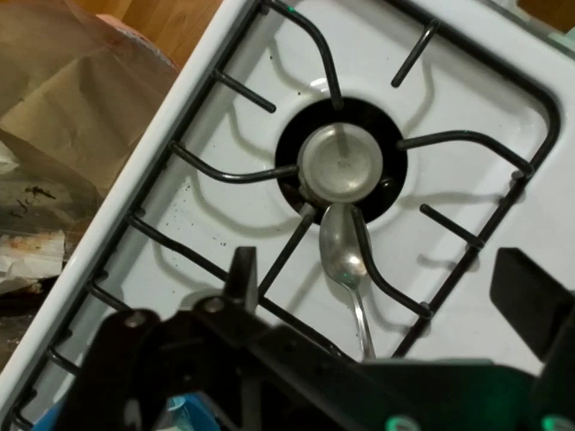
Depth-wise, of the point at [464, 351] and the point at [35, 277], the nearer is the point at [464, 351].
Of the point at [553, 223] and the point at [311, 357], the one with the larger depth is the point at [553, 223].
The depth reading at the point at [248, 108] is 13.3 inches.
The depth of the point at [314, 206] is 13.3 inches.
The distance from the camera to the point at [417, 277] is 13.3 inches.
